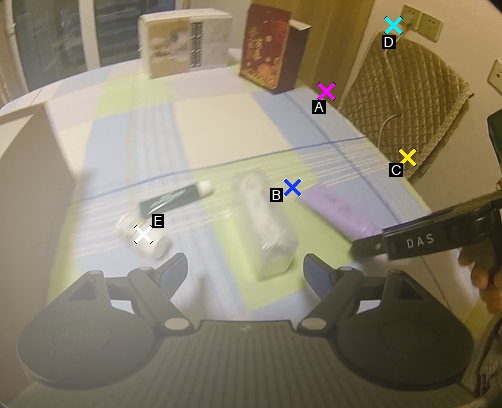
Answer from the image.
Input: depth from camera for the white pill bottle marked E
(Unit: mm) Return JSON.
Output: {"estimate_mm": 186}
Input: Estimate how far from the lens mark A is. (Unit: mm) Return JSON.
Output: {"estimate_mm": 902}
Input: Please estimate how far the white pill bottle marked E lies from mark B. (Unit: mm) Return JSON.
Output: {"estimate_mm": 176}
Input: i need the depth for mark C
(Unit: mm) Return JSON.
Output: {"estimate_mm": 643}
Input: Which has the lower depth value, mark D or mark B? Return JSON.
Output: {"estimate": "mark B"}
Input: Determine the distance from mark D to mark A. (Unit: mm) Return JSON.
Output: {"estimate_mm": 438}
